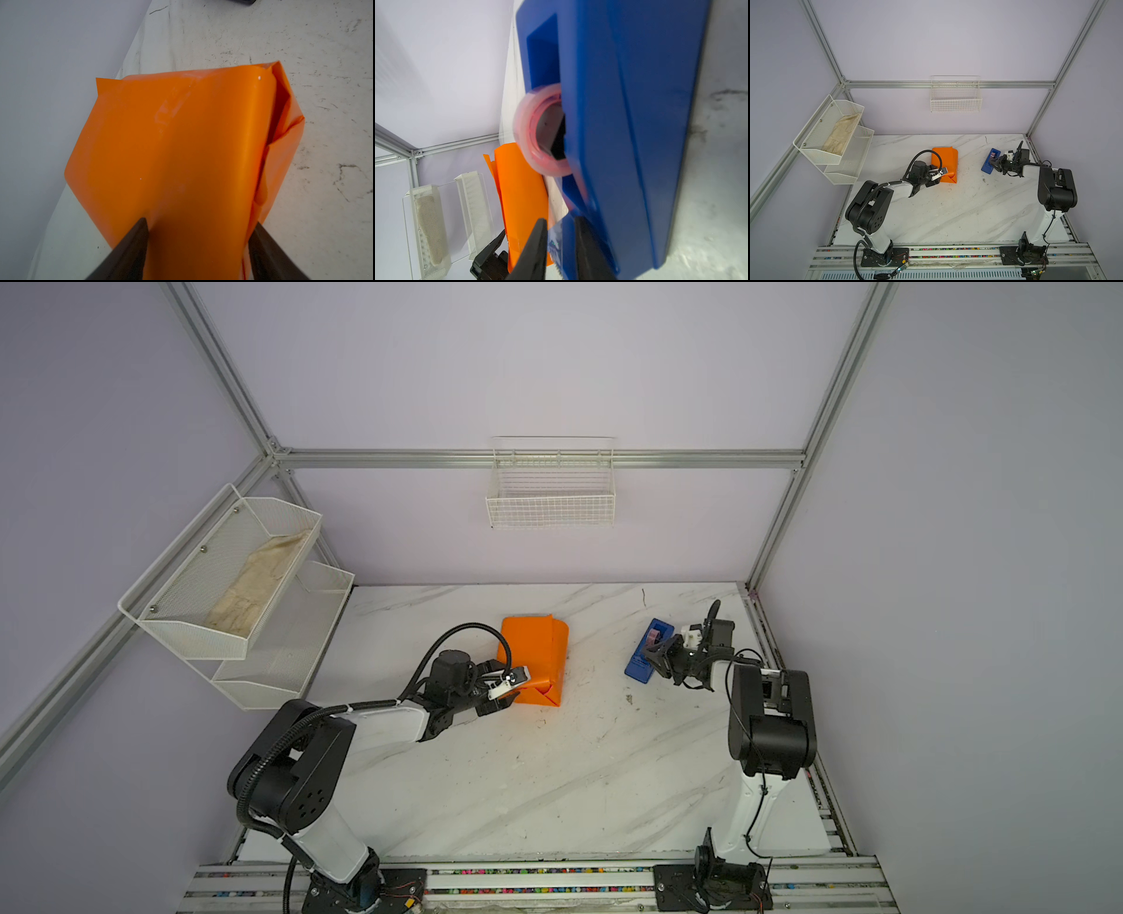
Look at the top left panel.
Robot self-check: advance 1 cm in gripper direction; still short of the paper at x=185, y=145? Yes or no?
yes
